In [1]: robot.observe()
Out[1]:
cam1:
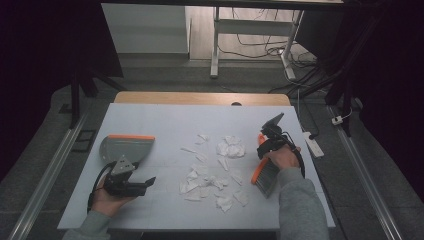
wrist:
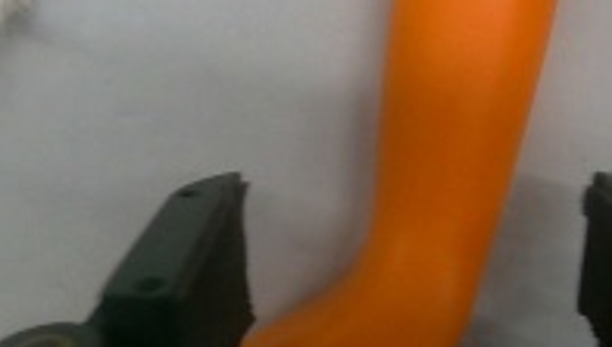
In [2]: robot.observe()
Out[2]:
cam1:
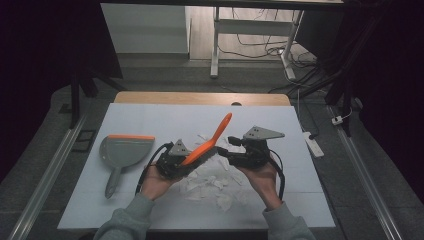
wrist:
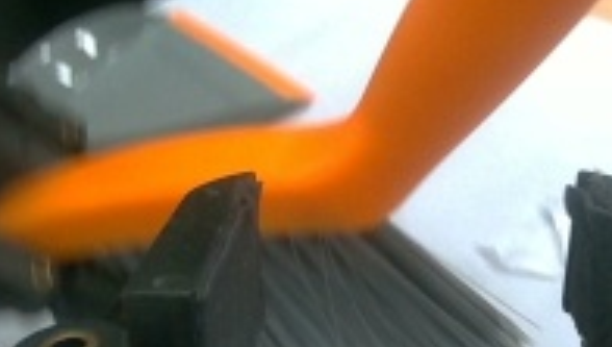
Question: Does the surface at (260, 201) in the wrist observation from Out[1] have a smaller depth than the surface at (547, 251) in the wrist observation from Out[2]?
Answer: Yep

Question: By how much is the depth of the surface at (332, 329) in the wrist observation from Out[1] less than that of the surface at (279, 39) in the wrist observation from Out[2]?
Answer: 386 millimetres

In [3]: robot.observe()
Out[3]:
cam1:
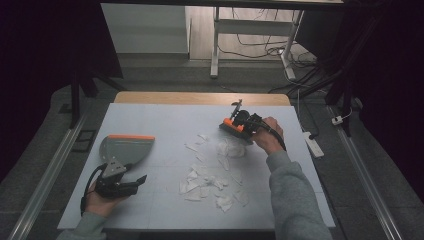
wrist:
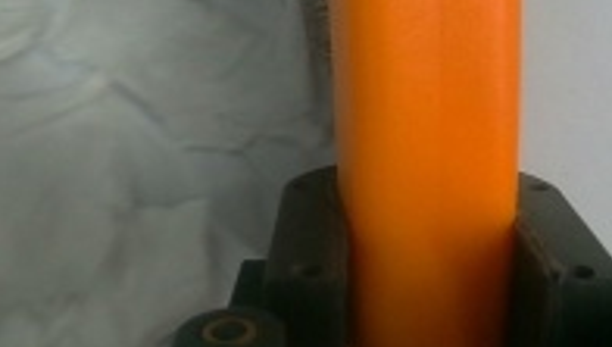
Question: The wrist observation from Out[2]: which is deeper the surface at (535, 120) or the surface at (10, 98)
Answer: The surface at (535, 120)

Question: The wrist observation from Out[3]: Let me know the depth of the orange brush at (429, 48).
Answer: 80 millimetres

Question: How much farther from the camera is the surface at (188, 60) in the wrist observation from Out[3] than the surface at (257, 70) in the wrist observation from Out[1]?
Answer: 20 millimetres

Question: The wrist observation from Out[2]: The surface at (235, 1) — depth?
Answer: 543 millimetres

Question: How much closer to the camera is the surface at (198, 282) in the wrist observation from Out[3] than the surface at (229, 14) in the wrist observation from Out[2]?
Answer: 388 millimetres

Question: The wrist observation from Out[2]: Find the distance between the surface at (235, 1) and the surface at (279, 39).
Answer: 76 millimetres

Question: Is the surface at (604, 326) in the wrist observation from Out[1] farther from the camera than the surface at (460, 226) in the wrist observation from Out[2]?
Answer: Nope

